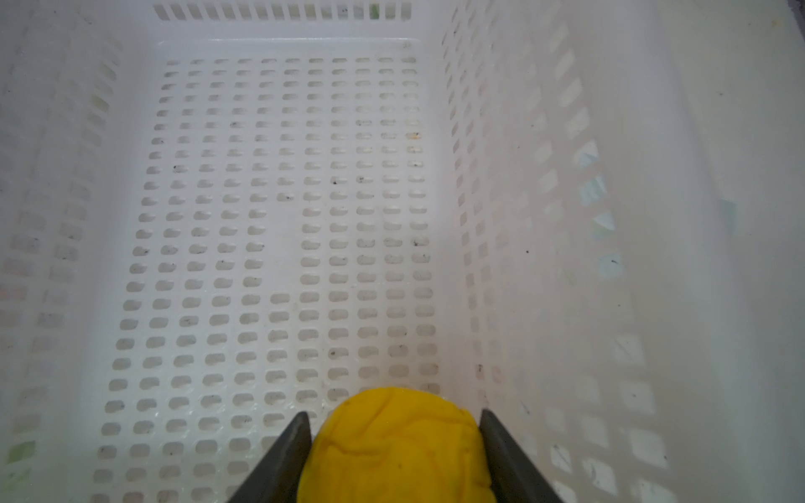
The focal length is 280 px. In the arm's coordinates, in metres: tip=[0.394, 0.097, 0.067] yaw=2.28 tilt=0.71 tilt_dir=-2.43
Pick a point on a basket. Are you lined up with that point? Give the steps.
Basket: pixel (283, 196)
Spot straight below the gripper: (391, 428)
Offset right in the image ≈ -0.063 m
Offset up in the image ≈ 0.104 m
Image right, in the arm's axes = (cos(yaw), sin(yaw)) = (cos(2.28), sin(2.28)) = (-0.651, 0.759)
Image up, in the arm's axes = (-sin(yaw), cos(yaw)) = (-0.759, -0.651)
Move = offset right × image right + offset up × image up = -0.063 × (-0.651, 0.759) + 0.104 × (-0.759, -0.651) = (-0.038, -0.116) m
New position = tip + move = (0.394, 0.097) + (-0.038, -0.116) = (0.356, -0.019) m
Distance to move = √((-0.038)² + (-0.116)²) = 0.122 m
Lined up (within 0.02 m)? 0.122 ≥ 0.02, so no
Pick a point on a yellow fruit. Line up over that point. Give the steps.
Yellow fruit: pixel (397, 448)
Spot straight below the gripper: (391, 428)
Offset right in the image ≈ 0.001 m
Offset up in the image ≈ 0.002 m
Image right, in the arm's axes = (cos(yaw), sin(yaw)) = (cos(2.28), sin(2.28)) = (-0.651, 0.759)
Image up, in the arm's axes = (-sin(yaw), cos(yaw)) = (-0.759, -0.651)
Move = offset right × image right + offset up × image up = 0.001 × (-0.651, 0.759) + 0.002 × (-0.759, -0.651) = (-0.002, -0.001) m
New position = tip + move = (0.394, 0.097) + (-0.002, -0.001) = (0.392, 0.096) m
Distance to move = √((-0.002)² + (-0.001)²) = 0.002 m
Lined up already (within 0.02 m)? 0.002 < 0.02, so yes
